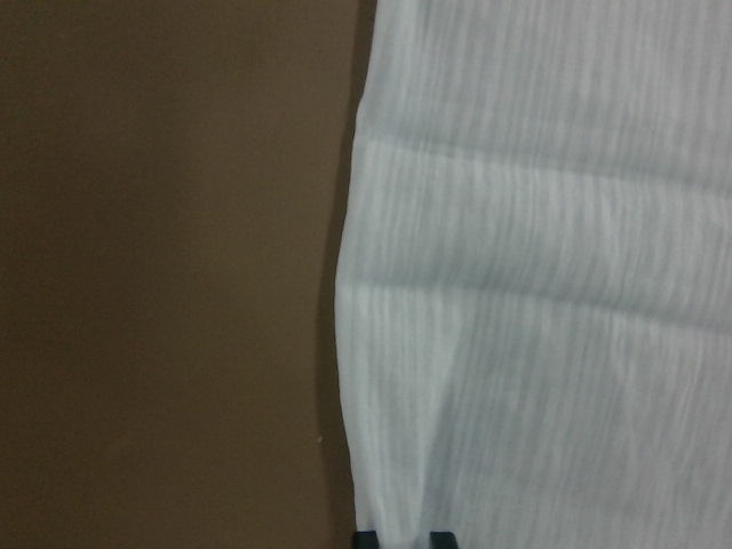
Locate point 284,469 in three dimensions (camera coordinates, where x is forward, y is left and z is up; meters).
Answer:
(0.160, 0.025, -0.058)

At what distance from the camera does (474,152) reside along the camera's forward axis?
0.525 ft

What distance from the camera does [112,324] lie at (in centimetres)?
16.0

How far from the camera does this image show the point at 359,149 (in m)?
0.158

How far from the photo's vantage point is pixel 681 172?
0.533 ft

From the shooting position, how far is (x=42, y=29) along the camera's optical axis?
0.525 feet

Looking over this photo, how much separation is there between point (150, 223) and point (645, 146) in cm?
15.2

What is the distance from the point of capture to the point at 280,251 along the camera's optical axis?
16.1 centimetres

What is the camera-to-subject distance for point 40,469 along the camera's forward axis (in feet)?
0.523

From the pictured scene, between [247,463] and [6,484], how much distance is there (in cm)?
7.3

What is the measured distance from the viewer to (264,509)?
0.525 ft

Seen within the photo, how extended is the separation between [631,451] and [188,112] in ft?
0.555

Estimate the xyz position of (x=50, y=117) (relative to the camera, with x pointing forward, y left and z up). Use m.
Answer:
(0.160, 0.095, 0.048)

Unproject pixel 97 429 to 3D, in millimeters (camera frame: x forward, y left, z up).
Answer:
(160, 81, -46)

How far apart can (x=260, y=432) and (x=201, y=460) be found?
19mm

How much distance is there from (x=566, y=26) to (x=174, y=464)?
178 mm

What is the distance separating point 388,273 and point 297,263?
0.028 m

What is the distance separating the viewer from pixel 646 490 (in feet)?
0.530
